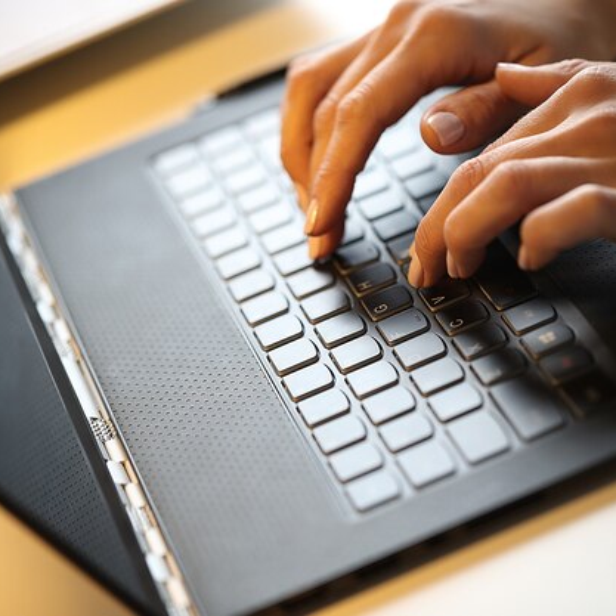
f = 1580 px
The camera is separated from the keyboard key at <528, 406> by 53.8 cm.
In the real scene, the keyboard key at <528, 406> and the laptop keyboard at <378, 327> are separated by 7.5 cm, point to point.
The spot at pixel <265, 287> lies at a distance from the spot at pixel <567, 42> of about 16.9 cm.
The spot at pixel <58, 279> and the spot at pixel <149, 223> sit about 4.6 cm from each other.
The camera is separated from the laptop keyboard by 58.4 cm.
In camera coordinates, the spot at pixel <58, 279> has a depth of 65.6 cm.
